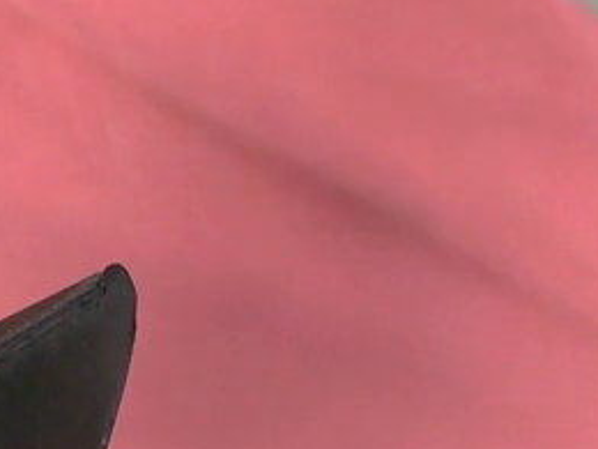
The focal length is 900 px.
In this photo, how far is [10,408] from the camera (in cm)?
11.3

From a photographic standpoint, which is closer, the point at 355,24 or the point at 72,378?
the point at 72,378

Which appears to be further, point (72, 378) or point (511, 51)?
point (511, 51)

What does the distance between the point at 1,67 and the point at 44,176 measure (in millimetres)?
35

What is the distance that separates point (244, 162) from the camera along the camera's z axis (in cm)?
30.8

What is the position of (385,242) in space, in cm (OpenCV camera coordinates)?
(3.2, 0.6, 32.5)

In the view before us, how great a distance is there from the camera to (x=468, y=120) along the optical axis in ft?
1.061

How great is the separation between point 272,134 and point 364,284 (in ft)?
0.210

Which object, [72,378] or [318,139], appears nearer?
[72,378]

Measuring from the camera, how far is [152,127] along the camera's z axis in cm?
29.9

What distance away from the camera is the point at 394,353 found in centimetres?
33.4

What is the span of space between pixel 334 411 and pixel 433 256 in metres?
0.067

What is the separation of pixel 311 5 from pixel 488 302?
0.129m

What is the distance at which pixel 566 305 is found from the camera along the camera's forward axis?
1.142 ft

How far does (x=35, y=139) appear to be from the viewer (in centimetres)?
29.2

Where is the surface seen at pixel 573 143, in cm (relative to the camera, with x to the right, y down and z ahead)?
(10.6, -3.1, 33.5)

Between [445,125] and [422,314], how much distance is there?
71 mm

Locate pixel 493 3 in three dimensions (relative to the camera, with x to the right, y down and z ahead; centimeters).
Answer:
(7.0, -8.0, 31.7)

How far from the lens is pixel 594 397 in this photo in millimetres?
359

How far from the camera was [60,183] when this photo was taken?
29.6cm

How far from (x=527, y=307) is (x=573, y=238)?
0.033 m
